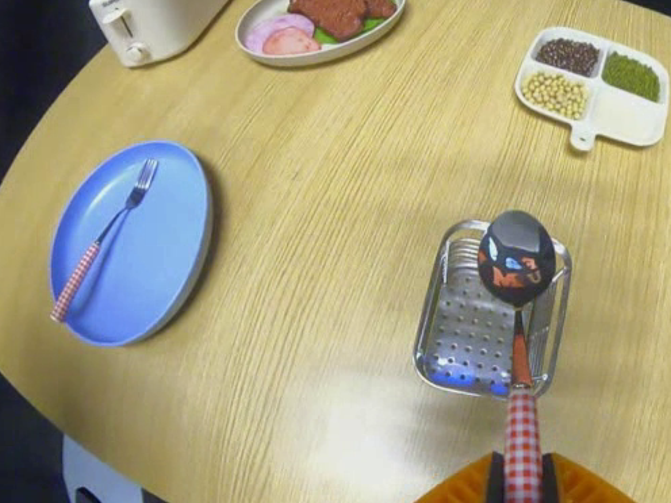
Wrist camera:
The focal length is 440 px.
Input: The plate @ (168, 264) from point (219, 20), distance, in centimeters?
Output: roughly 41.2 cm
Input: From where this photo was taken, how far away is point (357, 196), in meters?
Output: Roughly 0.369 m.
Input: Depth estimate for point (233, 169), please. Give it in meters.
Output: It's roughly 0.414 m from the lens.
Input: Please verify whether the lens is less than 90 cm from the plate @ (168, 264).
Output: Yes.
